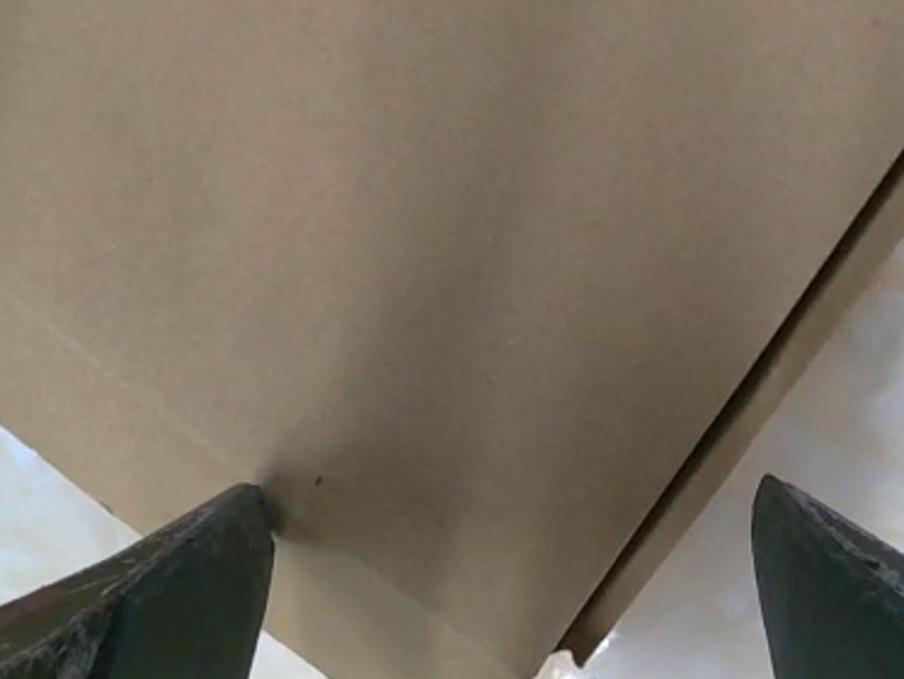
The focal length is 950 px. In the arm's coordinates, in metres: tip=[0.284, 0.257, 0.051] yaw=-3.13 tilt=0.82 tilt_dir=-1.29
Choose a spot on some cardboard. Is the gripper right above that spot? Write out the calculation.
Cardboard: pixel (388, 153)
Spot straight below the gripper: (514, 503)
Error right in the picture ≈ -0.017 m
Error up in the picture ≈ 0.053 m
Picture right, in the arm's axes = (cos(yaw), sin(yaw)) = (cos(-3.13), sin(-3.13)) = (-1.000, -0.012)
Picture up, in the arm's axes = (-sin(yaw), cos(yaw)) = (0.012, -1.000)
Move = error right × picture right + error up × picture up = -0.017 × (-1.000, -0.012) + 0.053 × (0.012, -1.000) = (0.018, -0.053) m
Goal = tip + move = (0.284, 0.257) + (0.018, -0.053) = (0.302, 0.204) m
Distance to move = √(0.018² + (-0.053)²) = 0.056 m
Lined up (within 0.02 m)? 0.056 ≥ 0.02, so no
